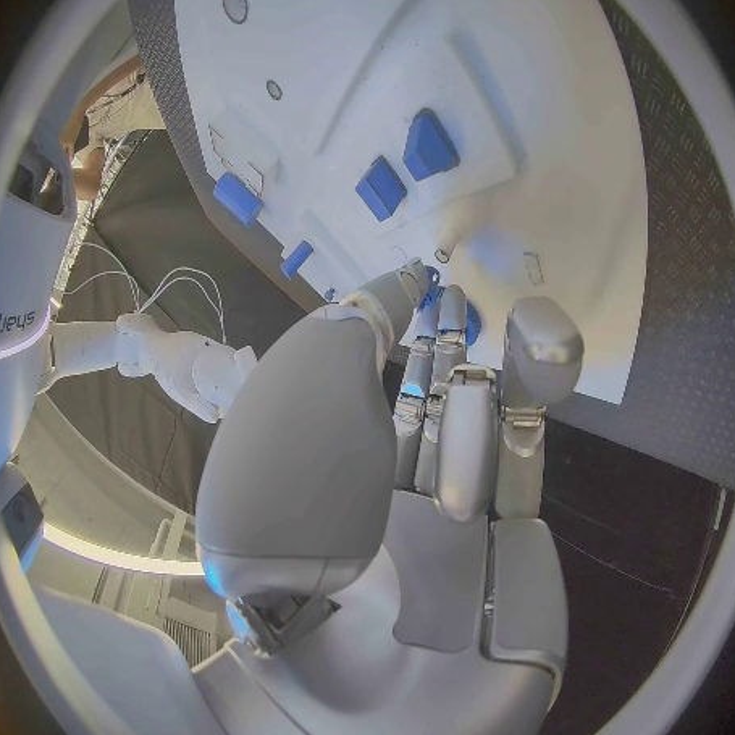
Operator: Would you say point <257, 320> lies more than 510 mm from where the camera is?
(A) Yes (B) No
Robot: A
Operator: Would you say point <415, 188> lies more than 49 mm from where the camera is?
(A) Yes (B) No
Robot: A
Operator: Would you say the board near <530, 167> lies more than 40 mm from where the camera is?
(A) No (B) Yes
Robot: B
